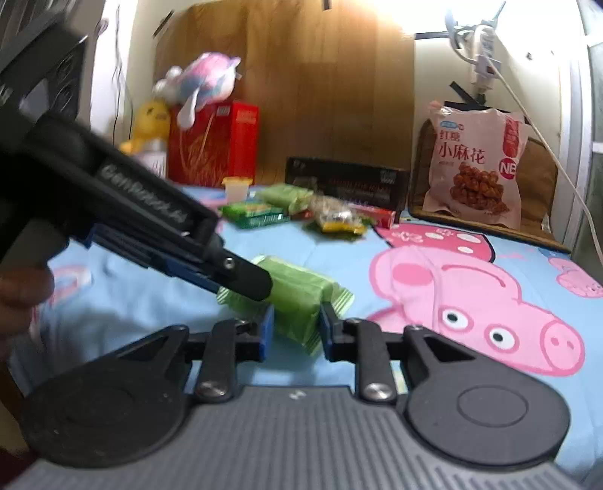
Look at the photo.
Please compute the straight-line distance between the surface at (501, 228) and the surface at (302, 171). I need it in m.
about 0.37 metres
Depth of the surface at (501, 228) from the viewer (m)?
about 0.40 metres
How far is the surface at (523, 291) from the surface at (454, 147) (m)?
about 0.34 metres
How far is the surface at (472, 403) from me, looking through this camera (m)?
about 0.05 metres
Tell me the distance between the camera and the surface at (454, 147). I need it in m.
about 0.46 metres
Distance of the surface at (287, 299) from the lens (m)?
about 0.13 metres
How far is the surface at (472, 403) from the surface at (146, 64) (m)?
about 1.04 metres
Tell me if the surface at (523, 291) is nearer to the camera than 0.09 metres.
no
